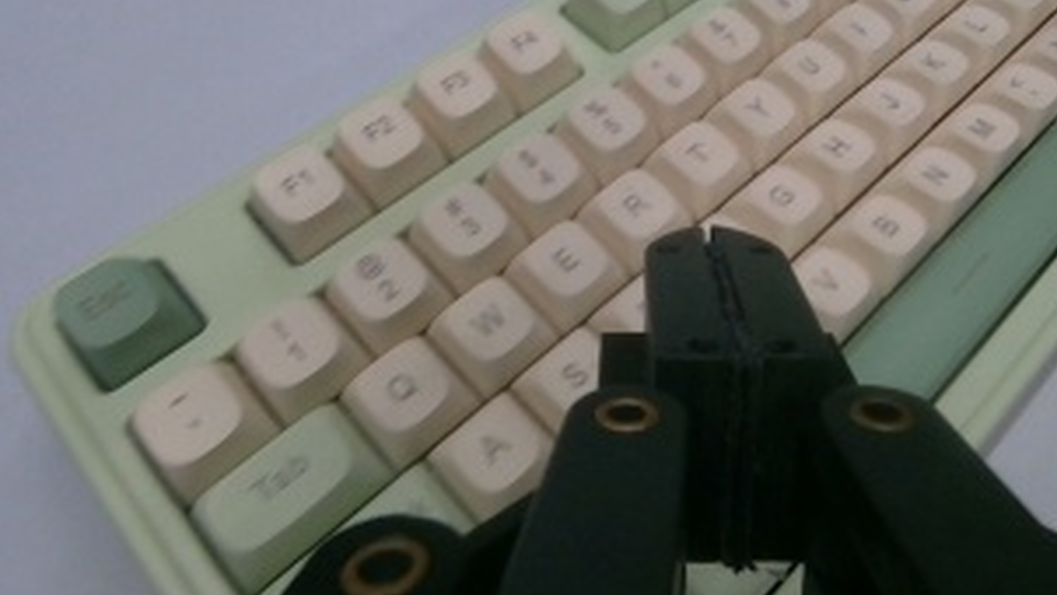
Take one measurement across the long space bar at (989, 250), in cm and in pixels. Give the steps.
Physical size ≈ 1.7 cm
Edge pixels: (962, 225), (1026, 285)
Apparent size = √((1026 − 962)² + (285 − 225)²) = 88 px
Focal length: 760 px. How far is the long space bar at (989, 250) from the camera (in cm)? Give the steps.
Depth = focal length × physical size ÷ apparent size = 760 × 1.7 ÷ 88 = 14.7 cm
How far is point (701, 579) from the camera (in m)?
0.11
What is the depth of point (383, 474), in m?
0.13
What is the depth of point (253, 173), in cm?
15.7
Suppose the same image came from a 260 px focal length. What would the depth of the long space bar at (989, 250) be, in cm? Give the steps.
Depth = focal length × physical size ÷ apparent size = 260 × 1.7 ÷ 88 = 5.0 cm
